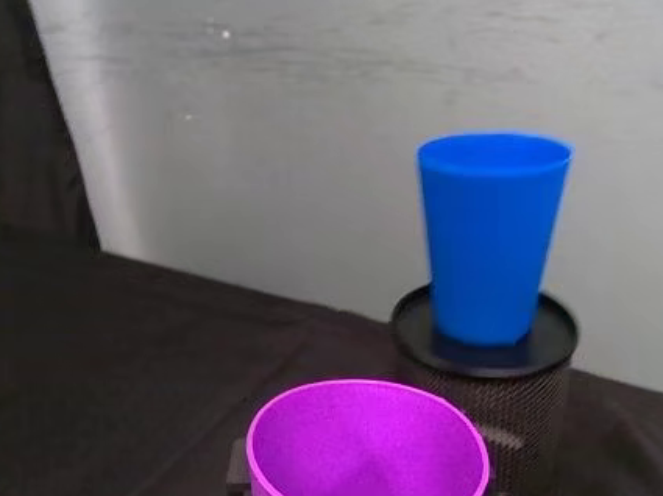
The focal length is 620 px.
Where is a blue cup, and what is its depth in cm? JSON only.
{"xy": [492, 187], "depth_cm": 22.7}
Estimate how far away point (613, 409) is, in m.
0.360
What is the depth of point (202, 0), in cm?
79.4
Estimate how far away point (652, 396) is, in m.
0.376
